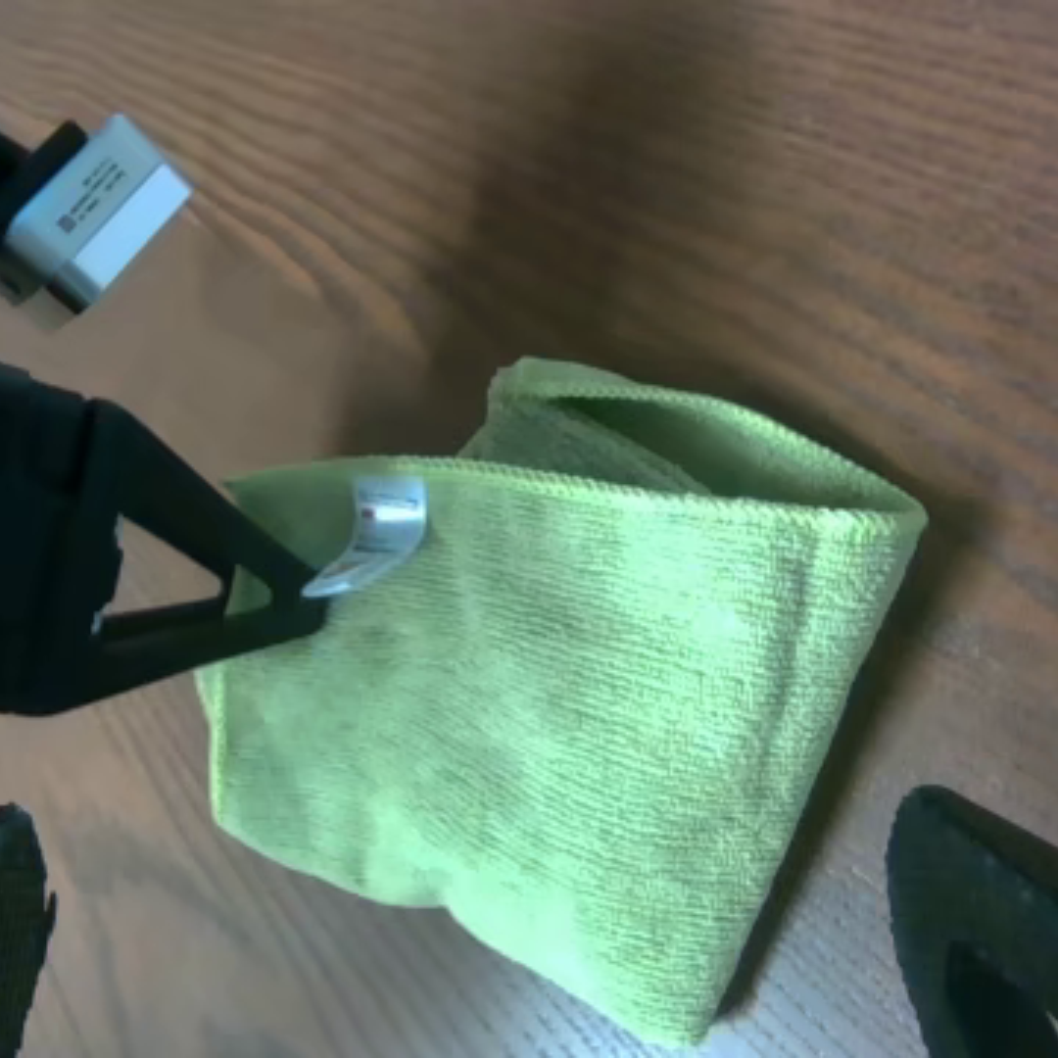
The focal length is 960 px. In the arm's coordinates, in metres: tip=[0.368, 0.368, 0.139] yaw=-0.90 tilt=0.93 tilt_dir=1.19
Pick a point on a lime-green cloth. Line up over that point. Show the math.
Lime-green cloth: pixel (521, 753)
Spot straight below the gripper: (815, 867)
Error right in the image ≈ -0.059 m
Error up in the image ≈ 0.026 m
Image right, in the arm's axes = (cos(yaw), sin(yaw)) = (cos(-0.90), sin(-0.90)) = (0.622, -0.783)
Image up, in the arm's axes = (-sin(yaw), cos(yaw)) = (0.783, 0.622)
Move = error right · image right + error up · image up = -0.059 · (0.622, -0.783) + 0.026 · (0.783, 0.622) = (-0.016, 0.062) m
Target = tip + move = (0.368, 0.368) + (-0.016, 0.062) = (0.352, 0.430) m
Length of the move = √((-0.016)² + 0.062²) = 0.064 m
Already lined up (within 0.02 m)? 0.064 ≥ 0.02, so no
